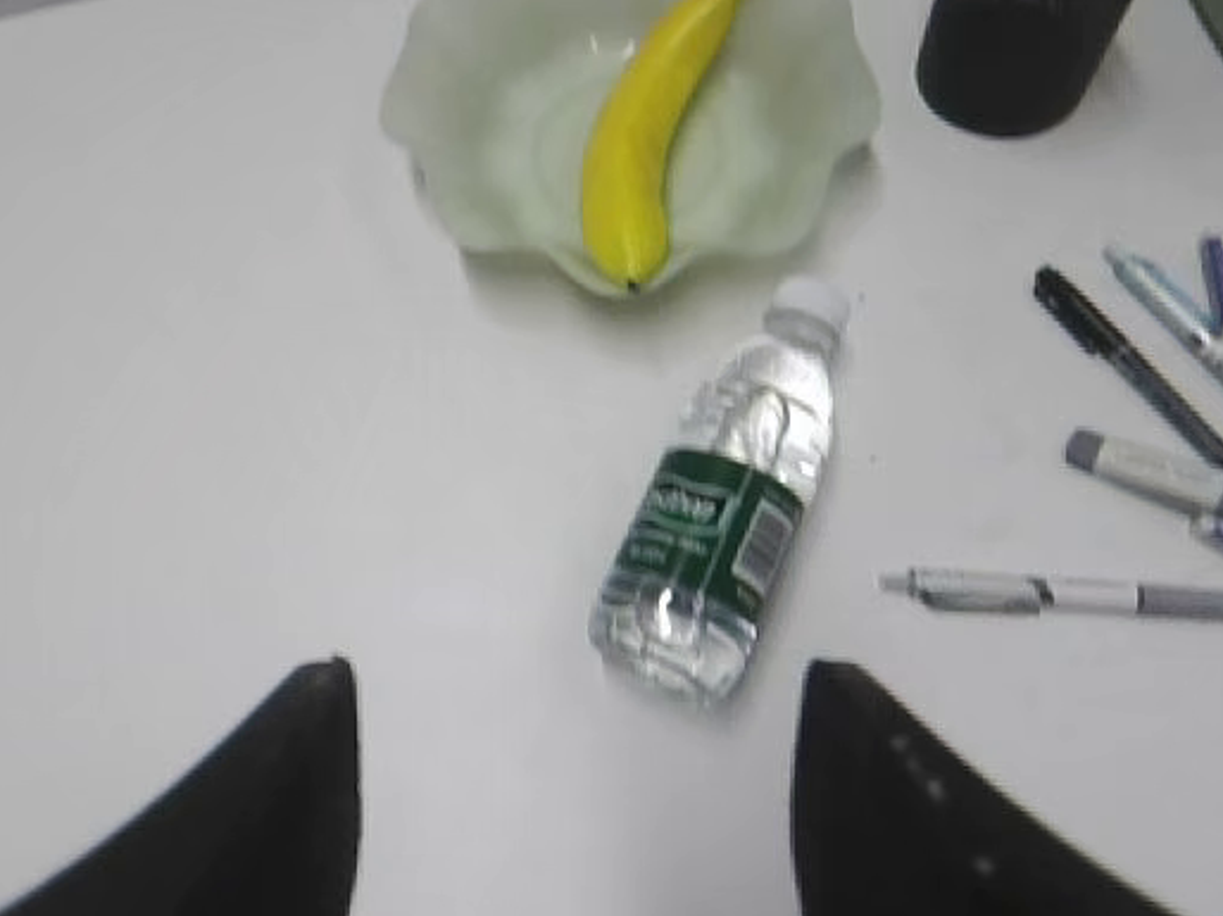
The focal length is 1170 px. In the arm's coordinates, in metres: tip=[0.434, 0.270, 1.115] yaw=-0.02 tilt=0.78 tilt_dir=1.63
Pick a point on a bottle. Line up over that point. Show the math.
Bottle: pixel (695, 569)
Going straight down, the gripper lands at: (622, 897)
Offset right in the image ≈ 0.030 m
Offset up in the image ≈ 0.110 m
Image right, in the arm's axes = (cos(yaw), sin(yaw)) = (cos(-0.02), sin(-0.02)) = (1.000, -0.020)
Image up, in the arm's axes = (-sin(yaw), cos(yaw)) = (0.020, 1.000)
Move = offset right × image right + offset up × image up = 0.030 × (1.000, -0.020) + 0.110 × (0.020, 1.000) = (0.032, 0.109) m
New position = tip + move = (0.434, 0.270) + (0.032, 0.109) = (0.466, 0.379) m
Distance to move = √(0.032² + 0.109²) = 0.114 m
Lined up to begin with (within 0.02 m)? 0.114 ≥ 0.02, so no
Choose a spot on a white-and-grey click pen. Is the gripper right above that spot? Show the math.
White-and-grey click pen: pixel (950, 591)
Going straight down, the gripper lands at: (622, 897)
Offset right in the image ≈ 0.132 m
Offset up in the image ≈ 0.114 m
Image right, in the arm's axes = (cos(yaw), sin(yaw)) = (cos(-0.02), sin(-0.02)) = (1.000, -0.020)
Image up, in the arm's axes = (-sin(yaw), cos(yaw)) = (0.020, 1.000)
Move = offset right × image right + offset up × image up = 0.132 × (1.000, -0.020) + 0.114 × (0.020, 1.000) = (0.134, 0.111) m
New position = tip + move = (0.434, 0.270) + (0.134, 0.111) = (0.568, 0.381) m
Distance to move = √(0.134² + 0.111²) = 0.174 m
Lined up (within 0.02 m)? 0.174 ≥ 0.02, so no
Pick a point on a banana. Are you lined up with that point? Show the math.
Banana: pixel (626, 236)
Going straight down, the gripper lands at: (622, 897)
Offset right in the image ≈ 0.007 m
Offset up in the image ≈ 0.255 m
Image right, in the arm's axes = (cos(yaw), sin(yaw)) = (cos(-0.02), sin(-0.02)) = (1.000, -0.020)
Image up, in the arm's axes = (-sin(yaw), cos(yaw)) = (0.020, 1.000)
Move = offset right × image right + offset up × image up = 0.007 × (1.000, -0.020) + 0.255 × (0.020, 1.000) = (0.012, 0.255) m
New position = tip + move = (0.434, 0.270) + (0.012, 0.255) = (0.446, 0.525) m
Distance to move = √(0.012² + 0.255²) = 0.255 m
Lined up (within 0.02 m)? 0.255 ≥ 0.02, so no
